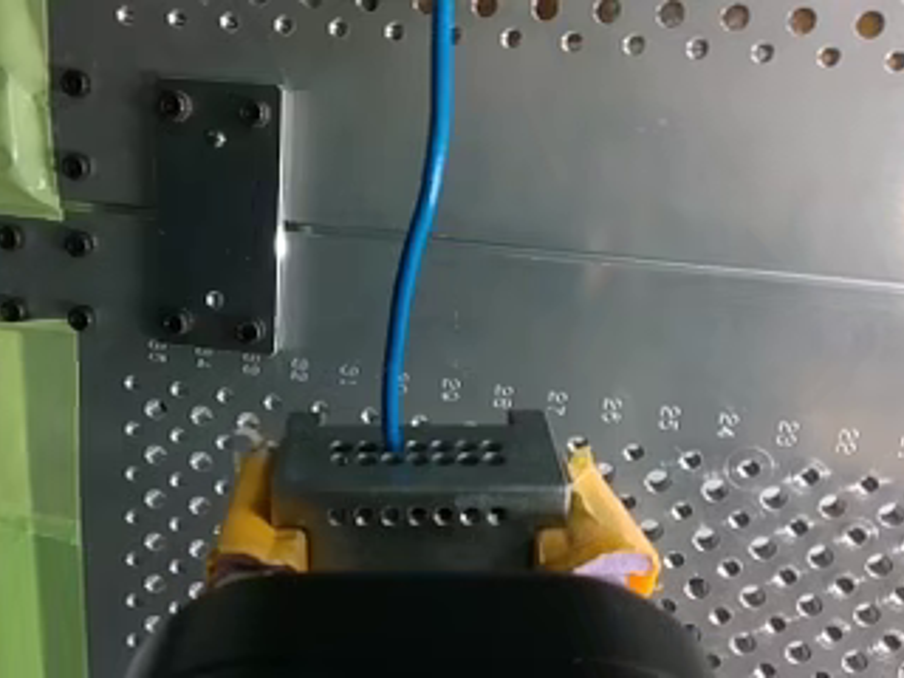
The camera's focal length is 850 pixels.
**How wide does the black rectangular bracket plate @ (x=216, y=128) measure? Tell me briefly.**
Best guess: 47 mm.

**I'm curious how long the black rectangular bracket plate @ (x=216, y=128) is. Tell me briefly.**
97 mm, roughly.

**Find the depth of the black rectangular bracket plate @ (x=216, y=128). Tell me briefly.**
Maybe 310 mm.

